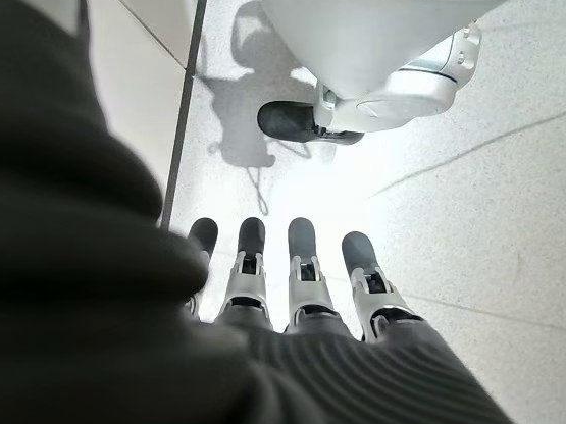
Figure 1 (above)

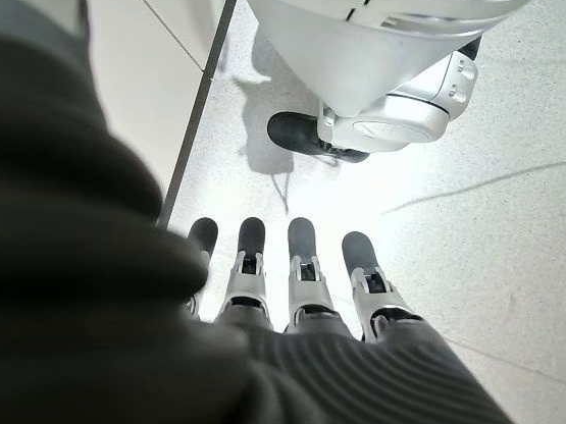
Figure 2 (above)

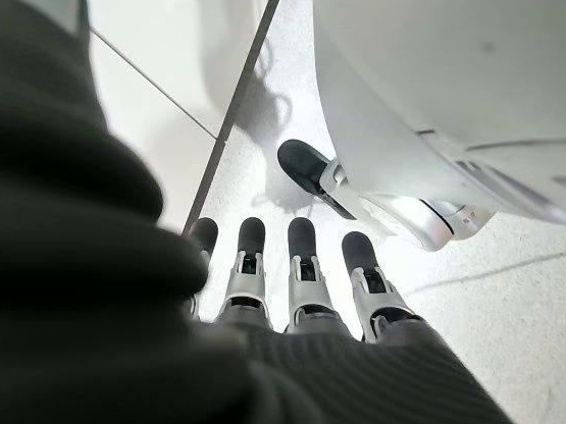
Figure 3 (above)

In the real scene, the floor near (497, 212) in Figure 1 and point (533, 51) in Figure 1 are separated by 0.258 m, point to point.
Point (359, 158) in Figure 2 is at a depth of 0.527 m.
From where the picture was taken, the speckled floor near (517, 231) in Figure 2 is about 0.520 m away.
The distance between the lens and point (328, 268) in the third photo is 0.526 m.
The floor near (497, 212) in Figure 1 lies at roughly 0.529 m from the camera.
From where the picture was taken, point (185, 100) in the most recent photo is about 0.382 m away.
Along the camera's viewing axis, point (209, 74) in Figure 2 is 0.525 m out.
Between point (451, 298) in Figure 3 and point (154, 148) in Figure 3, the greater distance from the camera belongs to point (451, 298) in Figure 3.
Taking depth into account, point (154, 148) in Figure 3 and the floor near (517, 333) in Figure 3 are 0.561 m apart.
